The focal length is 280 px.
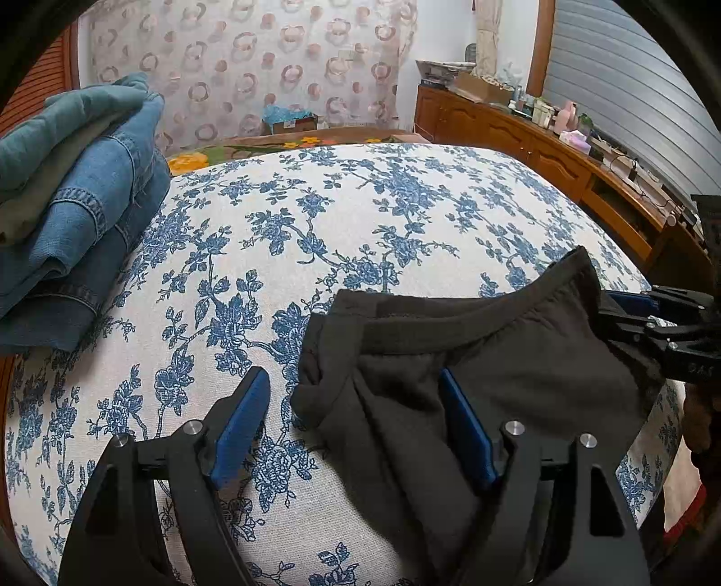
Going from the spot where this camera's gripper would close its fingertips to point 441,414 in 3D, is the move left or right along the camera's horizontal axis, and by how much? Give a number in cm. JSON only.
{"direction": "right", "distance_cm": 3.5}

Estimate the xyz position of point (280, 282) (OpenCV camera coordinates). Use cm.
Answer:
(-4.3, -1.2, 15.8)

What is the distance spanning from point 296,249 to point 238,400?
4.51 inches

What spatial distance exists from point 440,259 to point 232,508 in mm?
183

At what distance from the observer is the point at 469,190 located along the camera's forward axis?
256 millimetres

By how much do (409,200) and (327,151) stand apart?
0.445 ft

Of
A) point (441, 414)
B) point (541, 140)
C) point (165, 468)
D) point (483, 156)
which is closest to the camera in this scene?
point (165, 468)

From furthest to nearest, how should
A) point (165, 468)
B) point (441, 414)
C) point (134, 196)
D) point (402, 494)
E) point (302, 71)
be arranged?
point (302, 71)
point (134, 196)
point (441, 414)
point (402, 494)
point (165, 468)

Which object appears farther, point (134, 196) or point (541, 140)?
point (541, 140)

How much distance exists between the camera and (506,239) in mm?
207

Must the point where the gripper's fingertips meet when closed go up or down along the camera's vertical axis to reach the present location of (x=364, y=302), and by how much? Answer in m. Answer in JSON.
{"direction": "up", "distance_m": 0.035}

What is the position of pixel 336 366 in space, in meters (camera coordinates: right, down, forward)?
(-0.007, 0.025, 0.108)

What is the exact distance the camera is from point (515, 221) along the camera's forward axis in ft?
0.75

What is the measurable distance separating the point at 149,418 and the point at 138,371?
0.096ft

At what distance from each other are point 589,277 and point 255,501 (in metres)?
0.25

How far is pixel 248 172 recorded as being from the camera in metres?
0.25

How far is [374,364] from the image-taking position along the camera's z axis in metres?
0.12

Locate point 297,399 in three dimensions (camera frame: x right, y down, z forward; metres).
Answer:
(-0.021, 0.036, 0.098)

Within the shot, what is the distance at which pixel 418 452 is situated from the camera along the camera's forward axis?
0.273 ft

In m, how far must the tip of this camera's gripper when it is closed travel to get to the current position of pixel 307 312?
0.04

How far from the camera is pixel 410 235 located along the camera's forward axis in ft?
0.64

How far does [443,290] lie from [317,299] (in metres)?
0.07

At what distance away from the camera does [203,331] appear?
0.13 m

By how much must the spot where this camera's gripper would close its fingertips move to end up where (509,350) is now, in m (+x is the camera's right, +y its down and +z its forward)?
(0.085, -0.009, 0.002)

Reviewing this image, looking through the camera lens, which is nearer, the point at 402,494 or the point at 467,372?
the point at 402,494

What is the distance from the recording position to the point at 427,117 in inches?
65.95
